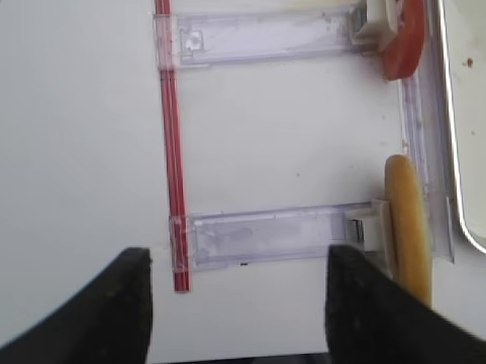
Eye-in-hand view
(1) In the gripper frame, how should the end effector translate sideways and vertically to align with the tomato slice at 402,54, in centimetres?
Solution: Move the gripper 9.8 cm right and 2.6 cm up.
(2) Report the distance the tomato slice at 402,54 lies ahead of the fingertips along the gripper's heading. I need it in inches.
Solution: 7.6 in along the approach axis.
